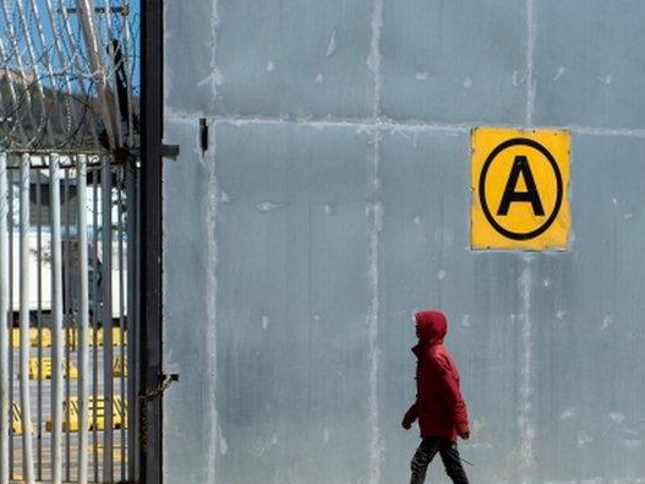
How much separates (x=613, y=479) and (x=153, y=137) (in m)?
4.15

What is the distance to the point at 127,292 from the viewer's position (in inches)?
504

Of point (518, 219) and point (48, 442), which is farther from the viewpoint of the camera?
point (48, 442)

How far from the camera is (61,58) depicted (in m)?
12.6

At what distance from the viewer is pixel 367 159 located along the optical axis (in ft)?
43.4

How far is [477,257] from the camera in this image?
44.3 feet

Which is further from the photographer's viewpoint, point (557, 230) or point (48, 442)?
point (48, 442)

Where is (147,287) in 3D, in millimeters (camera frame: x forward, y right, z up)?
(12589, -1120, -289)

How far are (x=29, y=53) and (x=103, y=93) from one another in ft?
1.75

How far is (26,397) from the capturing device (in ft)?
40.6

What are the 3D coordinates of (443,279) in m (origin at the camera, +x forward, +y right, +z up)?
(13.42, 0.83, -0.26)

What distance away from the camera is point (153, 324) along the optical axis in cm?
1259

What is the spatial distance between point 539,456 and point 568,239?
5.03ft

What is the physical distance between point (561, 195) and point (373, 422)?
6.85 ft

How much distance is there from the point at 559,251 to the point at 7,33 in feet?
13.4

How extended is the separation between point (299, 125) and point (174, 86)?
0.91 meters

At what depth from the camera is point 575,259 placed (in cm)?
1377

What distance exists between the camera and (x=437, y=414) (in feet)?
40.5

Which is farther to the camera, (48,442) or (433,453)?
(48,442)

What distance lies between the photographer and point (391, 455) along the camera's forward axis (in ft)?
43.7

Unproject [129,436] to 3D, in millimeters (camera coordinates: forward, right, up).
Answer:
(12879, -1263, -1272)
